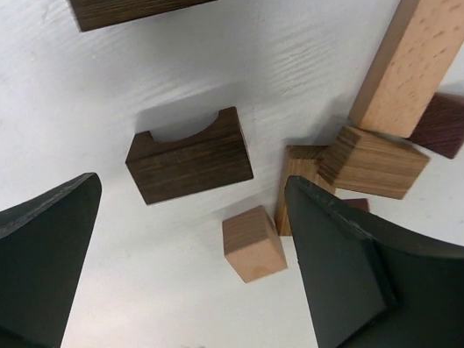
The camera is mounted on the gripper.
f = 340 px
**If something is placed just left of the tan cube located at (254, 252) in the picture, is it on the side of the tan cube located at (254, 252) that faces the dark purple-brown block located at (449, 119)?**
no

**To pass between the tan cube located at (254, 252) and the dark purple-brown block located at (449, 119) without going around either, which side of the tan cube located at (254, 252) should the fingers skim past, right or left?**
right

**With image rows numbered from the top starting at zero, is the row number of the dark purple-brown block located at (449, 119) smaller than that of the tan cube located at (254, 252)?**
yes

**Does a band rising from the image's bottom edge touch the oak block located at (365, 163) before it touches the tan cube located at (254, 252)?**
no

